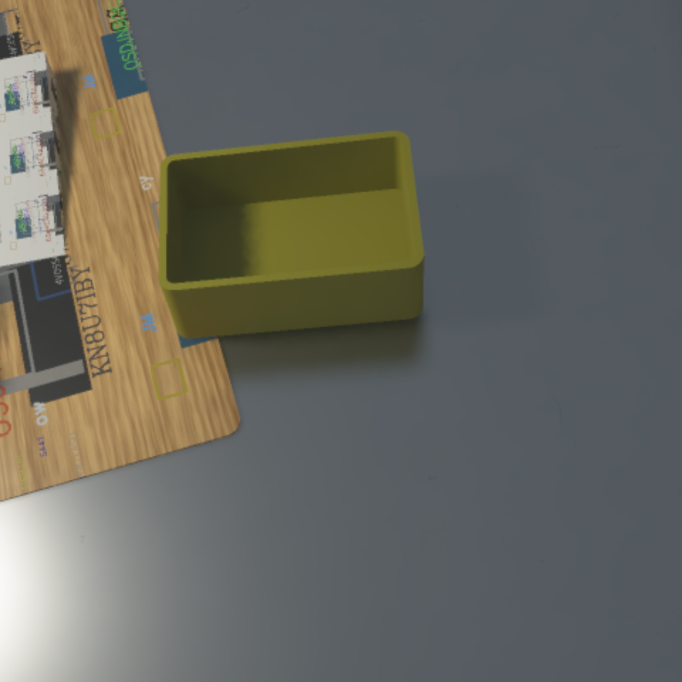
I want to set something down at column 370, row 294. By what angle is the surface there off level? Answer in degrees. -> 90°.
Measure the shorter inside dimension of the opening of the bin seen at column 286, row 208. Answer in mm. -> 99 millimeters.
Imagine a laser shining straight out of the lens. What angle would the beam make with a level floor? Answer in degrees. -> 60°.
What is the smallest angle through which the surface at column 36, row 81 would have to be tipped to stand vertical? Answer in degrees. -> 80°.
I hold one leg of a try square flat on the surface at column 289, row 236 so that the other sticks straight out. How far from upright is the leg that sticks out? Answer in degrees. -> 0°.
